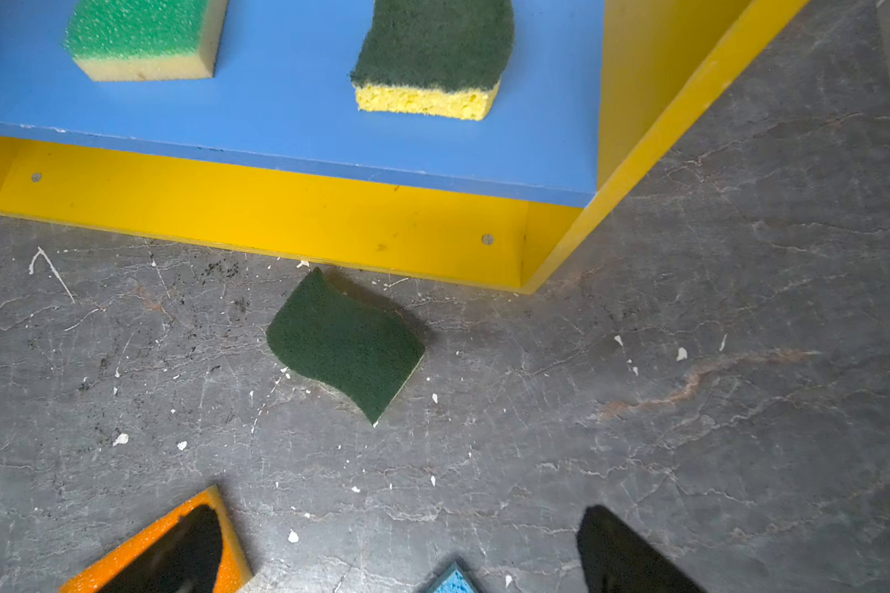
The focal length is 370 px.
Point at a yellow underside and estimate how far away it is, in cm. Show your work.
Pixel: (466, 104)
Edge pixels: (358, 104), (494, 100)
Span in pixels = √((494 - 358)² + (104 - 100)²) = 136 px
Real span ≈ 6.6 cm
Distance from the camera = focal length · real span / span in pixels = 370 · 6.6 / 136 = 18.0 cm
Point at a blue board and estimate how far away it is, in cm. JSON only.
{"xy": [275, 113], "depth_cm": 19.2}
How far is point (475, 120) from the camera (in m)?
0.18
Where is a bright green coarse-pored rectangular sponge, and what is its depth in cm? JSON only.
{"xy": [146, 26], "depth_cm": 18.4}
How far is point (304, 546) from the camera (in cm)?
27.5
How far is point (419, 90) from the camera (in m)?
0.17
